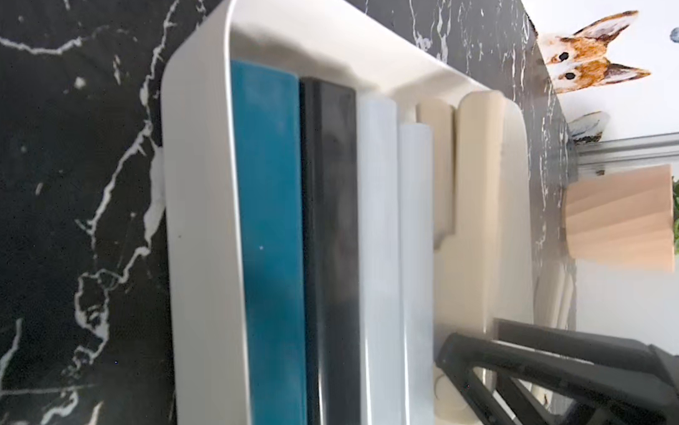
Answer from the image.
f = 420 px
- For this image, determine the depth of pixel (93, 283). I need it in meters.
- 0.106m
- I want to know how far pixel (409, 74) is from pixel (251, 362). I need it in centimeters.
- 12.6cm
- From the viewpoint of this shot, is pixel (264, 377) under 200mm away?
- Yes
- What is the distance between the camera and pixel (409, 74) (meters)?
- 0.176m
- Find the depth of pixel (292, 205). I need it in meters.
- 0.111m
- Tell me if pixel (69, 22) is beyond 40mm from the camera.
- Yes
